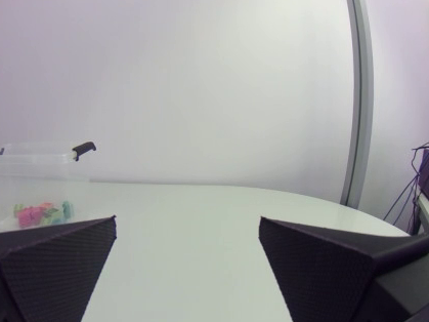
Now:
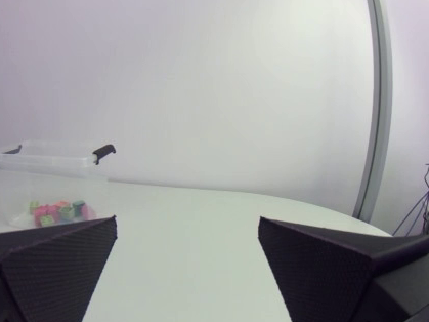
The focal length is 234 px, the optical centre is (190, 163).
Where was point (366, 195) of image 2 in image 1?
[352, 180]
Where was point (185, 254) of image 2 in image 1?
[171, 248]
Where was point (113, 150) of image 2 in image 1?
[93, 147]
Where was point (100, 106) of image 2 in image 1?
[81, 105]
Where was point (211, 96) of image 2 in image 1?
[190, 90]
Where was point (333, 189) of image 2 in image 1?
[318, 177]
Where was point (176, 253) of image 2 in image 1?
[162, 247]
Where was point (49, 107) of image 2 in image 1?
[30, 109]
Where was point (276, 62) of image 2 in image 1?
[255, 53]
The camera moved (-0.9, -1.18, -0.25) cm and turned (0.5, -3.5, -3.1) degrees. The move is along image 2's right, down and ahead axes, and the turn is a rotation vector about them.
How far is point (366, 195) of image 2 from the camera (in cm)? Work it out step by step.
Same point in image 1: (352, 180)
Lens distortion: too large to triangulate
Estimated depth ≈ 58.0 cm
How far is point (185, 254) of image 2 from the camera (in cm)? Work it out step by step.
Same point in image 1: (171, 248)
Lens distortion: too large to triangulate
Estimated depth ≈ 42.4 cm
